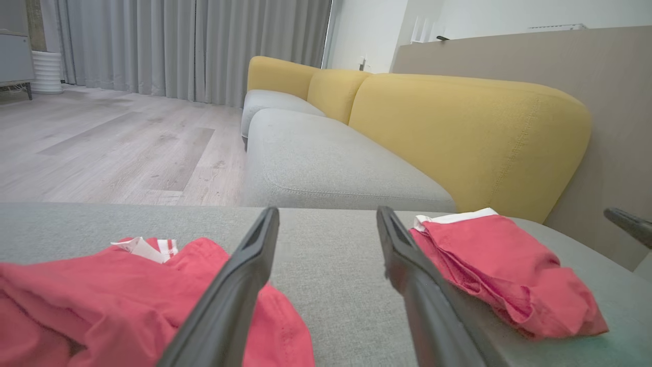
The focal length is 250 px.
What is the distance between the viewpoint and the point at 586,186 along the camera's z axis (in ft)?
2.311

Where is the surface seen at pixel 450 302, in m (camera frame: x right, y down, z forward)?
(0.033, 0.028, 0.065)

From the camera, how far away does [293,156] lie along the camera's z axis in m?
0.660

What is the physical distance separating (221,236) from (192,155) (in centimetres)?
140.0

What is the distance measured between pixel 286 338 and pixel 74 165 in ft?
4.855

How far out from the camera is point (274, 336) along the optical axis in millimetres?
152

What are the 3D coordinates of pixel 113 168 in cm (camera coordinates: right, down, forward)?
(-99.4, -12.4, 113.2)

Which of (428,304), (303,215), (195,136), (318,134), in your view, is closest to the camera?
(428,304)

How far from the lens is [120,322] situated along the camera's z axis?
97 millimetres

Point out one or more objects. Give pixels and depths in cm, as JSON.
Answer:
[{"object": "pale wood plank floor", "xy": [112, 142], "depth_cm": 141.6}, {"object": "grey-and-yellow sofa", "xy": [326, 153], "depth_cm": 72.3}]

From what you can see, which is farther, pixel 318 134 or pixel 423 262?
pixel 318 134

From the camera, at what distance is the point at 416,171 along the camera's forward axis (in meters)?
0.823

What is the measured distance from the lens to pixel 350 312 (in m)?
0.208

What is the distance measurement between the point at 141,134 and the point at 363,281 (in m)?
1.943

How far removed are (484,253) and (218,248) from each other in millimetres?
263

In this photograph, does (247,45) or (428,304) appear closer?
(428,304)

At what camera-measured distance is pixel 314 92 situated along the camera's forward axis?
2.356m

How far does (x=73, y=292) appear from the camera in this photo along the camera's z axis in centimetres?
9.4
